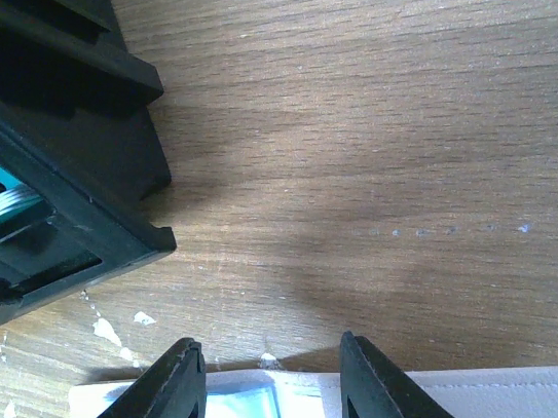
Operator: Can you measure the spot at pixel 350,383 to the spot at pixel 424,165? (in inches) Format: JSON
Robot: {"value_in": 2.2}
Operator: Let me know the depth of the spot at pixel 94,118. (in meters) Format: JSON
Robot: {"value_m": 0.105}
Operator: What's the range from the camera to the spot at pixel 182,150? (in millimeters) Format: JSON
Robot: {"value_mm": 132}
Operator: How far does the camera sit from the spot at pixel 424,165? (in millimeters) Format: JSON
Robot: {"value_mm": 103}
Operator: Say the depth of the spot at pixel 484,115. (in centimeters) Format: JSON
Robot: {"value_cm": 9.8}
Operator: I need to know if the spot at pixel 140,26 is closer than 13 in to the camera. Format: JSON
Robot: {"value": true}
